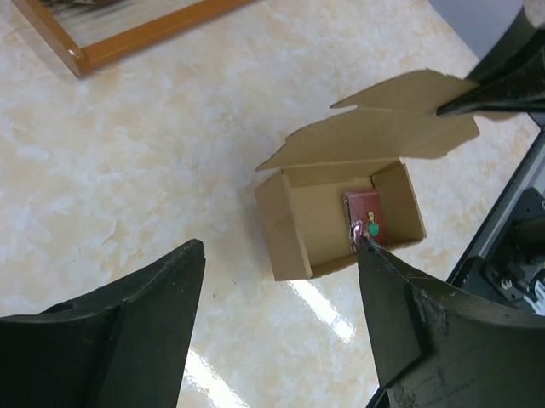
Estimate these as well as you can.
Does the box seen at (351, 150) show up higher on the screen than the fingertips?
Yes
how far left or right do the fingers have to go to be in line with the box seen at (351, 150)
Right by 0.065 m
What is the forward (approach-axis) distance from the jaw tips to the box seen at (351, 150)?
Approximately 0.150 m
